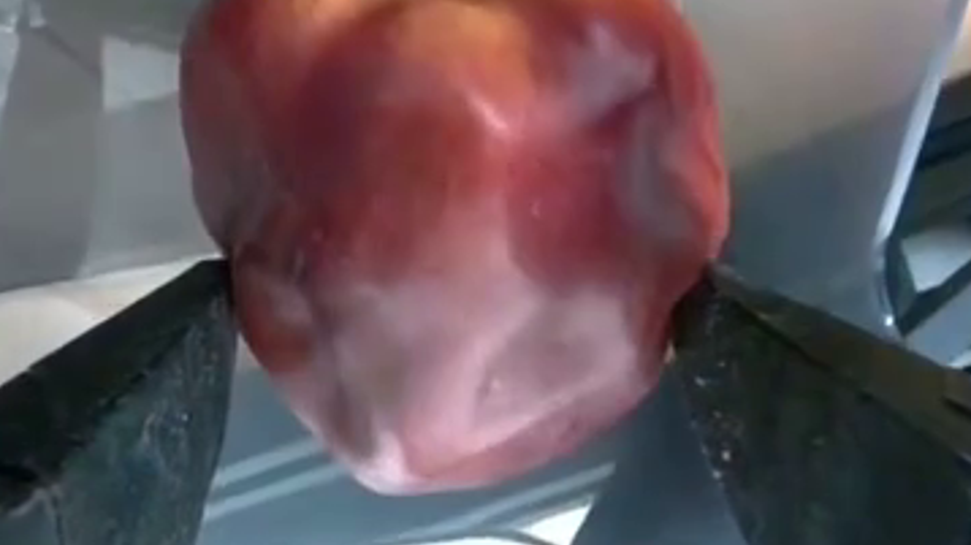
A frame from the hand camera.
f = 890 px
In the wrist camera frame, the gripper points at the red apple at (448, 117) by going up.
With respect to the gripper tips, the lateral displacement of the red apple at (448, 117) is 0.006 m to the left.
